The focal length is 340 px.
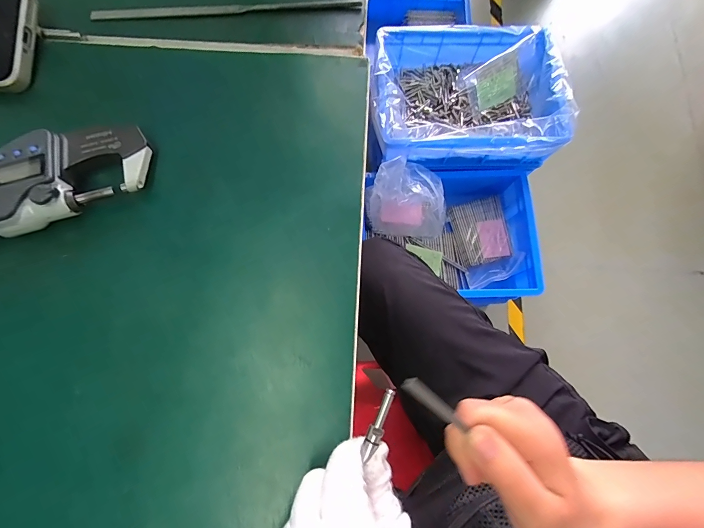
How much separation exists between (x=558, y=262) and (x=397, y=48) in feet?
3.584

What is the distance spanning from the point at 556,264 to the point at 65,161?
5.175ft

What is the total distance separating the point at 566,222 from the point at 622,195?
0.211 m

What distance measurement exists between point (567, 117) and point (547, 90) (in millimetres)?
96

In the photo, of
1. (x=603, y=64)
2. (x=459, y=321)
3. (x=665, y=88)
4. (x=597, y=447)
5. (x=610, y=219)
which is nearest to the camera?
(x=597, y=447)

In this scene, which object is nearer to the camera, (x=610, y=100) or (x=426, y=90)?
(x=426, y=90)

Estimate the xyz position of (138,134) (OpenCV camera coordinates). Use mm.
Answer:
(-137, -82, 215)

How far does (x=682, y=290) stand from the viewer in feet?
3.569

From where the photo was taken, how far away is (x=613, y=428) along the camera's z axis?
0.357m

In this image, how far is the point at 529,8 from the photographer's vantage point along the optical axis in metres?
1.052

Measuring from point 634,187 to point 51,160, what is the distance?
144.6 centimetres

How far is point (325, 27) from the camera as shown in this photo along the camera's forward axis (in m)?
0.249

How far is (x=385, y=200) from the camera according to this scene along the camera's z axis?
0.715m

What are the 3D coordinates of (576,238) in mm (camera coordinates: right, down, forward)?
(869, -98, 1304)

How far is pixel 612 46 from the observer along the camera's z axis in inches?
40.43

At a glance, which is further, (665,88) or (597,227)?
(597,227)

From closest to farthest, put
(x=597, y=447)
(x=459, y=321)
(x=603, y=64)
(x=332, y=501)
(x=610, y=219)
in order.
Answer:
(x=332, y=501) < (x=597, y=447) < (x=459, y=321) < (x=603, y=64) < (x=610, y=219)

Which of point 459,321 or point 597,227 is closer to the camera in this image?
point 459,321

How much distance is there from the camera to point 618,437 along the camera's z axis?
35.3cm

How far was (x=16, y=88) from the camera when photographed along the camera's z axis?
229 mm

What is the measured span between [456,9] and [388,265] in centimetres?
96.5

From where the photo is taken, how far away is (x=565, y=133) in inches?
27.15

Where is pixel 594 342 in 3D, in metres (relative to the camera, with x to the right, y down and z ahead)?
(1.022, 0.332, 1.418)
